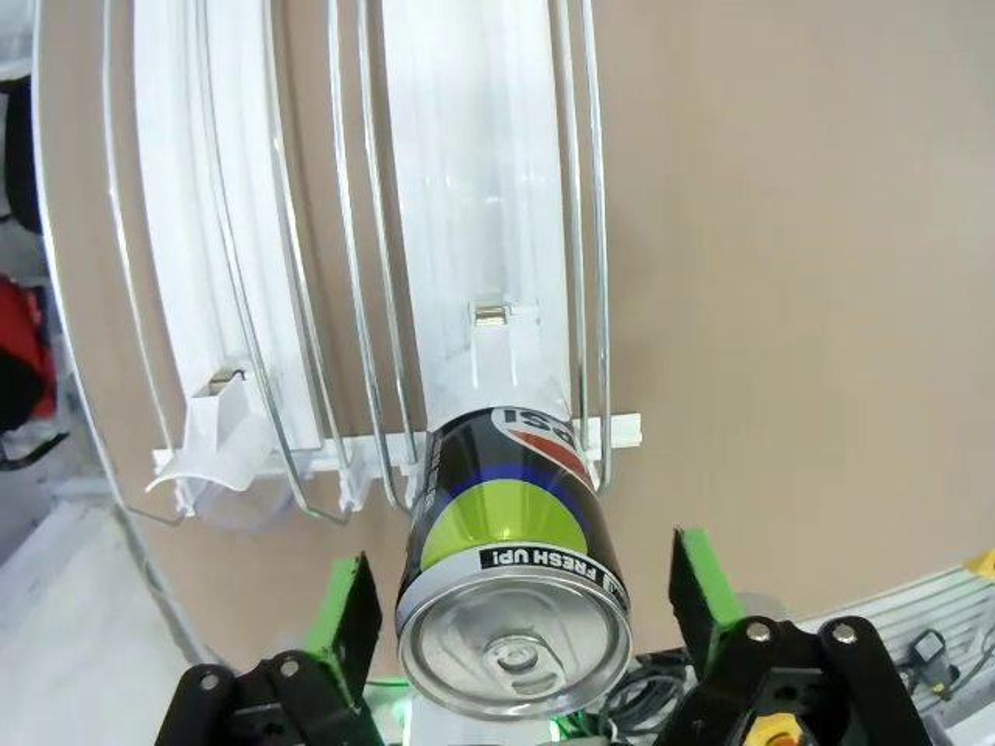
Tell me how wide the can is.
About 5.0cm, judging by the image.
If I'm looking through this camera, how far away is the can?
Around 12.4cm.
